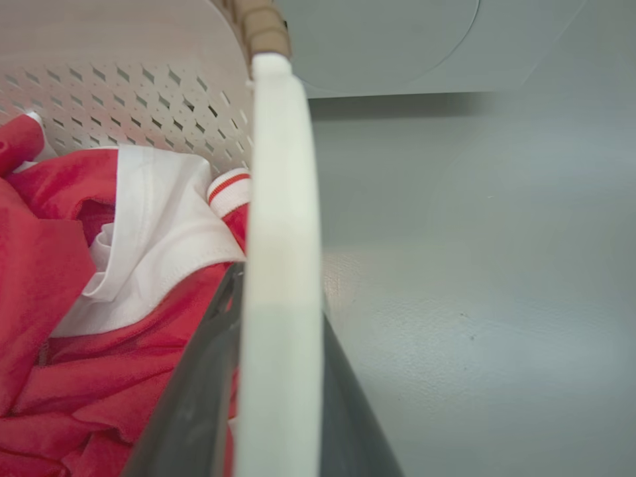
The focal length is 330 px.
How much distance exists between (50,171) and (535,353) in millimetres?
332

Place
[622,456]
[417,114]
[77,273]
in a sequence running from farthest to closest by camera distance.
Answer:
1. [417,114]
2. [622,456]
3. [77,273]

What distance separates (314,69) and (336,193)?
0.100m

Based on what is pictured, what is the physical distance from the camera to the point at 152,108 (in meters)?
0.167

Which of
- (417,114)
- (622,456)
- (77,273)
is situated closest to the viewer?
(77,273)

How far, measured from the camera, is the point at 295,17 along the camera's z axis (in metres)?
0.205

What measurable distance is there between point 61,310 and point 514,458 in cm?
29.1

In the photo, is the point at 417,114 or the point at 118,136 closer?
the point at 118,136

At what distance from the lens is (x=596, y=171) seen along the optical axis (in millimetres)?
287

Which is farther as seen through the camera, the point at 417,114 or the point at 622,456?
the point at 417,114

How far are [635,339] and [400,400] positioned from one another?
6.67 inches

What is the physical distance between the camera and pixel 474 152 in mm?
300

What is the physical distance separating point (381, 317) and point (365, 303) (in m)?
0.016

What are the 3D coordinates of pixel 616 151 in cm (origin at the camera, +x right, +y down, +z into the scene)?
(24.0, -7.0, 29.1)

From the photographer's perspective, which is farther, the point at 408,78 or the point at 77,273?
the point at 408,78

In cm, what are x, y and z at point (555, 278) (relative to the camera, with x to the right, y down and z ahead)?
(17.6, 3.1, 26.2)

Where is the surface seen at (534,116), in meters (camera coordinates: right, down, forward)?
(0.182, -0.103, 0.306)

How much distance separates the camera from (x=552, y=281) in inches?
10.29

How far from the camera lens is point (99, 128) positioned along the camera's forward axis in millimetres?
175

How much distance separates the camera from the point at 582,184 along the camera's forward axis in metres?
0.284

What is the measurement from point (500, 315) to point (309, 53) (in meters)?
0.232

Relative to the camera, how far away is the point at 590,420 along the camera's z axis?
0.228 metres

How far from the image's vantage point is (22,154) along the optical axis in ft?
0.537
